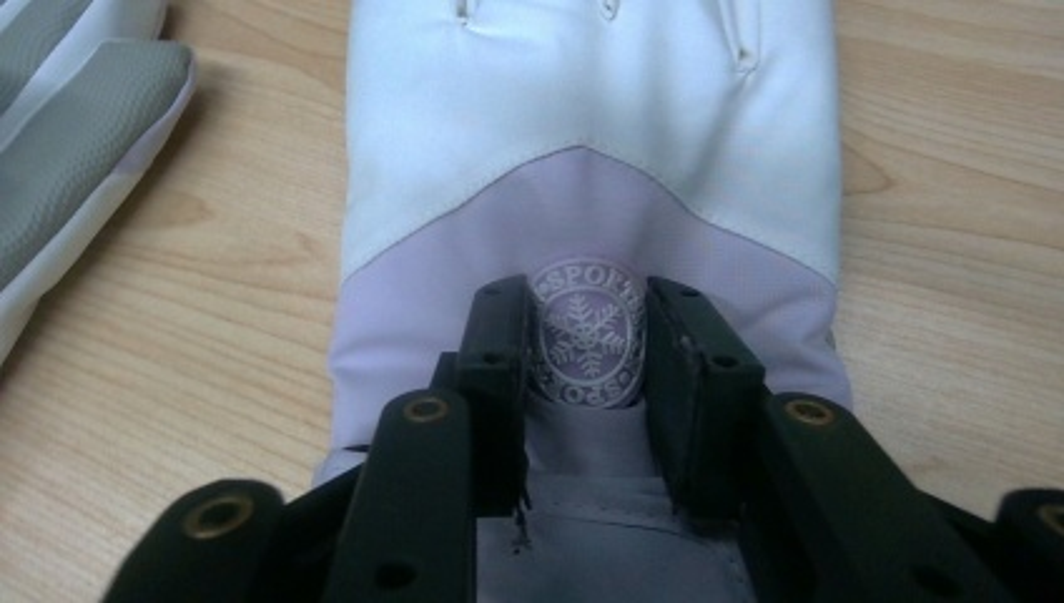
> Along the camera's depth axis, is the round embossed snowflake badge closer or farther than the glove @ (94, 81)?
Closer
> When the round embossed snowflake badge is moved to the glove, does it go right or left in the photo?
Left
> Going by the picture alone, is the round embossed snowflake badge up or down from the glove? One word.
Down
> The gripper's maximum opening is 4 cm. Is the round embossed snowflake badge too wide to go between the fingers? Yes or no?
No
